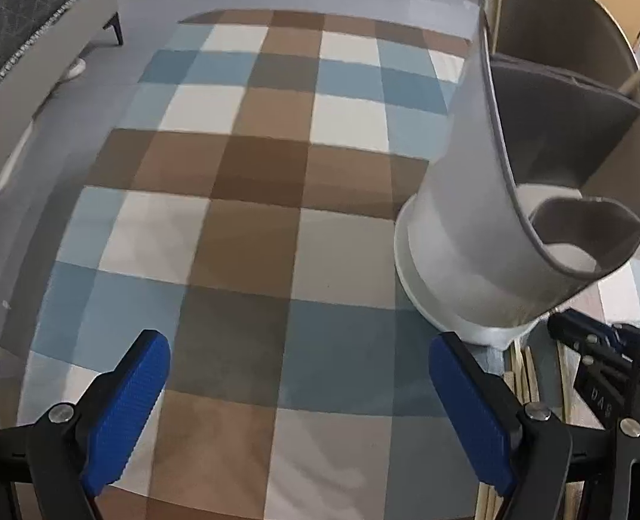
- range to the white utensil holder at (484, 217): 13.1 centimetres
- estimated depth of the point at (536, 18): 12.0 centimetres
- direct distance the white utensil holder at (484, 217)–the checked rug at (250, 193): 16.2 centimetres
